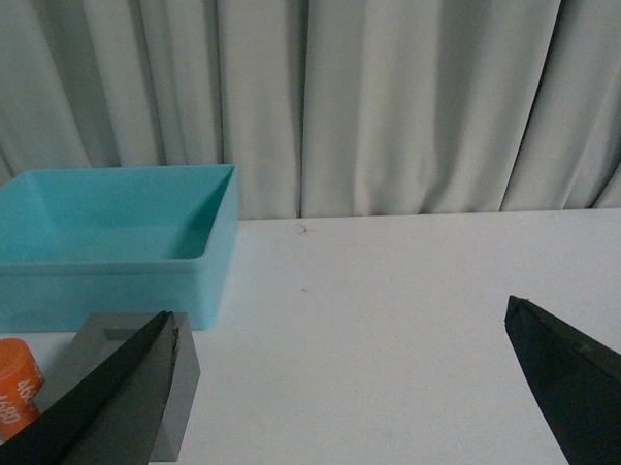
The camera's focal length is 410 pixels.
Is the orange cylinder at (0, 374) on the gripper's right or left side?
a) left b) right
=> a) left
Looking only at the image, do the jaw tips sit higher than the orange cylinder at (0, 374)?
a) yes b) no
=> a) yes
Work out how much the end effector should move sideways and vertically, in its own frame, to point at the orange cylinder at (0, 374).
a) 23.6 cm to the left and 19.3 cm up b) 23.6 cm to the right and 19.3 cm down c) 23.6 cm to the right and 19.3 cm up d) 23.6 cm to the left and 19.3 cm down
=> d) 23.6 cm to the left and 19.3 cm down
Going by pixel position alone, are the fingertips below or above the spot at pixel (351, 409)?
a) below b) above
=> b) above
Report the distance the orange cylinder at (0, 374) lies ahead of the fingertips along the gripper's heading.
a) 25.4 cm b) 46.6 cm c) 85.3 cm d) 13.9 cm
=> d) 13.9 cm
